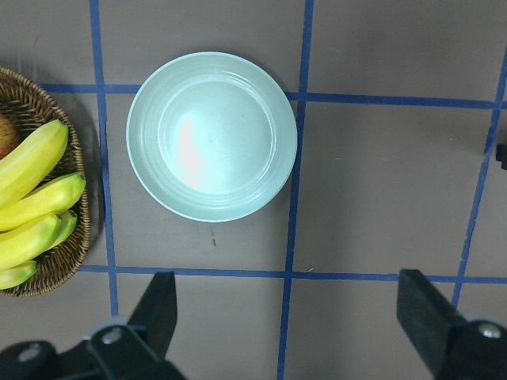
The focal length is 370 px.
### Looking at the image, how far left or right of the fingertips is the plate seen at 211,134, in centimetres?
7.6 centimetres to the left

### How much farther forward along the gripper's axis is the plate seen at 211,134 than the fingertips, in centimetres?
30.0 centimetres

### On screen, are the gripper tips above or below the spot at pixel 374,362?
above

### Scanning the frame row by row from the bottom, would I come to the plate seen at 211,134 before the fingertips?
no

